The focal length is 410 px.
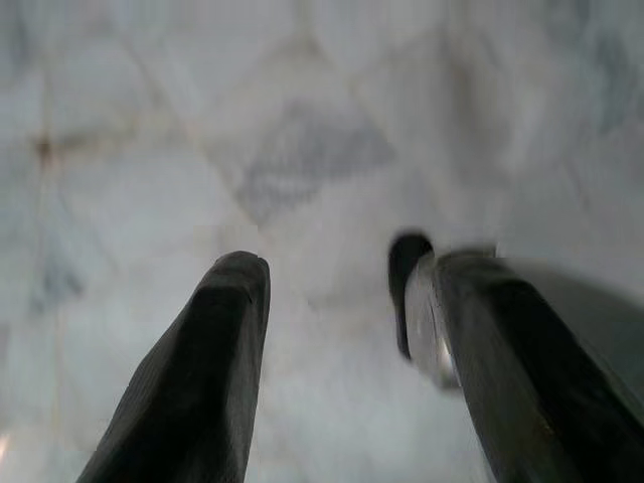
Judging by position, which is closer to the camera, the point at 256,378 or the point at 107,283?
the point at 256,378

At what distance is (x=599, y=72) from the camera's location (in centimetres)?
59.2

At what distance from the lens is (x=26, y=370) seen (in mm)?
669

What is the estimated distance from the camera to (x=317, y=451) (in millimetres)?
631

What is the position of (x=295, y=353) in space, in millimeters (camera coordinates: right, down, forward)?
(-49, 175, 633)

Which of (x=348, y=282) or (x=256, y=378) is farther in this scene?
(x=348, y=282)

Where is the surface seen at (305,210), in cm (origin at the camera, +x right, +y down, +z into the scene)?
(-3.3, -4.6, 63.1)

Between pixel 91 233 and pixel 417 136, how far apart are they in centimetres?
54.1

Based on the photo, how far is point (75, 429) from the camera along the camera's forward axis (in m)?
0.66

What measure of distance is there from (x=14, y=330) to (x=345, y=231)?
57.4cm

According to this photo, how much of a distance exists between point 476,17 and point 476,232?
1.064 feet

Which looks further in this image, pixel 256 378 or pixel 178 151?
pixel 178 151

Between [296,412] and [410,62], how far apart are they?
0.56 meters

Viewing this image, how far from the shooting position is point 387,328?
0.62 meters

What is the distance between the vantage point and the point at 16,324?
674 millimetres

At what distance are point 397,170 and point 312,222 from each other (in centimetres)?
15.2

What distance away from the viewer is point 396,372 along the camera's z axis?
615 mm

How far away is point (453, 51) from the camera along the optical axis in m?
0.61

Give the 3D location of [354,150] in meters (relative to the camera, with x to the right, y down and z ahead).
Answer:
(0.043, -0.138, 0.624)

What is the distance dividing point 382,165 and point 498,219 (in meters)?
0.19

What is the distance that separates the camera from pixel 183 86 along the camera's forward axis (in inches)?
25.69
